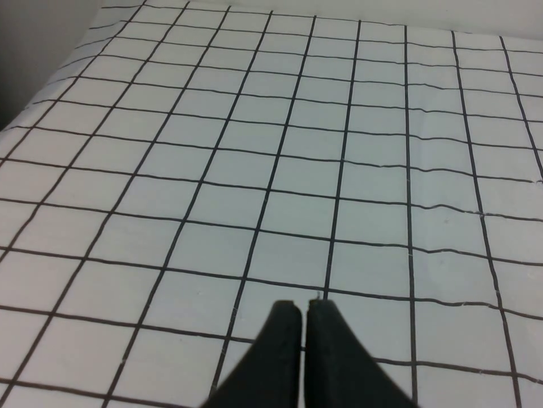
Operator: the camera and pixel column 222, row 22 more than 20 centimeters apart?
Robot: yep
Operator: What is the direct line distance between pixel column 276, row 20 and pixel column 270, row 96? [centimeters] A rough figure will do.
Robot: 14
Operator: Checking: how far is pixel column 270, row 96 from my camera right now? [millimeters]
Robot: 431
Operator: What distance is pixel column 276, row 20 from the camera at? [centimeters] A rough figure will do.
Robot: 53
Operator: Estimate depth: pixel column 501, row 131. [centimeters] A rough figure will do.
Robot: 40
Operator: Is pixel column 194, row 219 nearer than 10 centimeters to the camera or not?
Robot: nope
